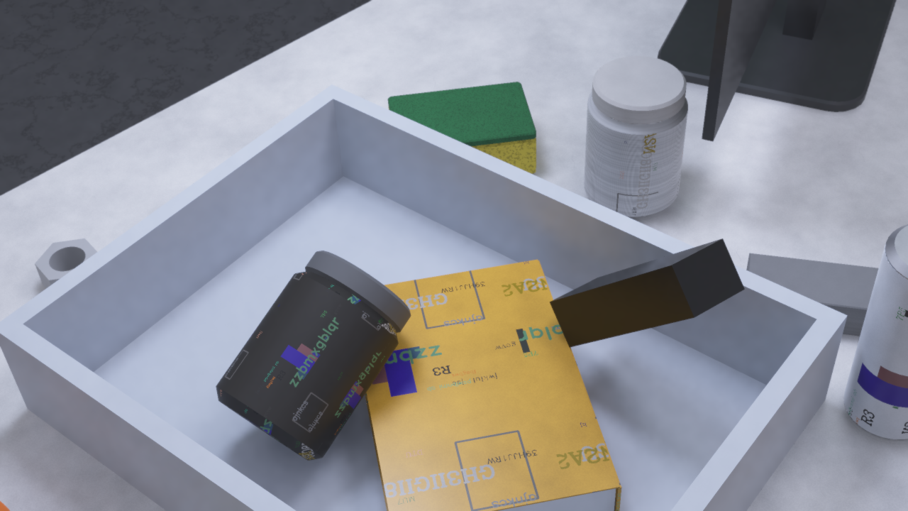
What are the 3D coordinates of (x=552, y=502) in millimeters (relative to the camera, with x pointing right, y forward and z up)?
(54, 666, -135)

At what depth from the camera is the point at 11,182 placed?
2173 millimetres

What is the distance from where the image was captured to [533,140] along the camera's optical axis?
897 mm

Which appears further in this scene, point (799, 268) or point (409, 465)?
point (799, 268)

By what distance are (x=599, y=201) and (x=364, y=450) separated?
26.6cm

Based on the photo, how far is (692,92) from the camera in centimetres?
98.8

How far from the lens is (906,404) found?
0.698 m

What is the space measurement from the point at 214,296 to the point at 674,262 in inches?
13.29

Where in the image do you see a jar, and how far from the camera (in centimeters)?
(315, 355), 68.0 centimeters

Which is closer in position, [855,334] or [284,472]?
[284,472]

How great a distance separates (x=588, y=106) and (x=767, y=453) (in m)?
0.285

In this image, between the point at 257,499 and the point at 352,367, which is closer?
the point at 257,499

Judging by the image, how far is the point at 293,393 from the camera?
2.216 feet

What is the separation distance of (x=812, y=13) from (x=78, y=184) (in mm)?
606

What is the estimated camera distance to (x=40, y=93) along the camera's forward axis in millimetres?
2371

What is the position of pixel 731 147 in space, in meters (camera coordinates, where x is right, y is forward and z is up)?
(0.213, 0.934, 0.083)

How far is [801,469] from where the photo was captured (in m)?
0.713

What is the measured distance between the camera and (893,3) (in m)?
1.056
